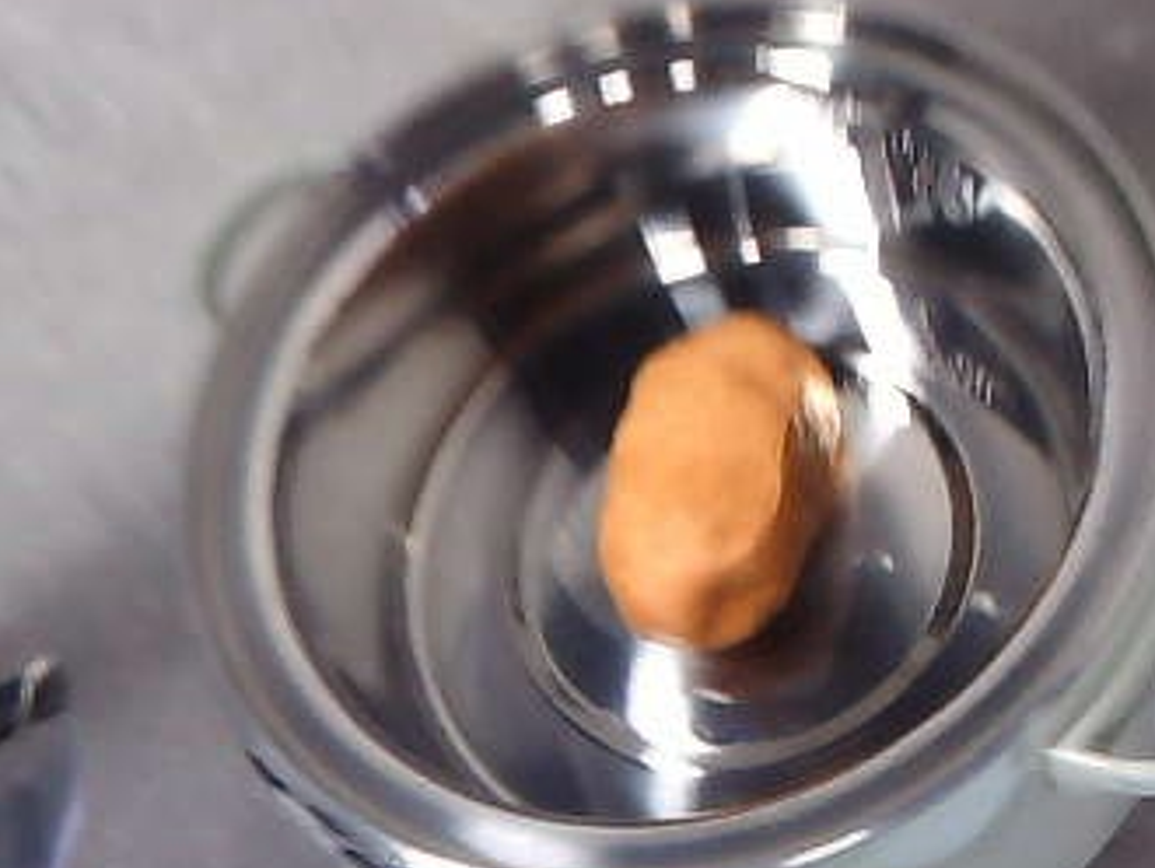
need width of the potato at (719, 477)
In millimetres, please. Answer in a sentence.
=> The real-world width of the potato at (719, 477) is close to 65 mm.
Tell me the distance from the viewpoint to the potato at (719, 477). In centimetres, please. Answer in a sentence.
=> The distance from the camera to the potato at (719, 477) is 38.4 cm.
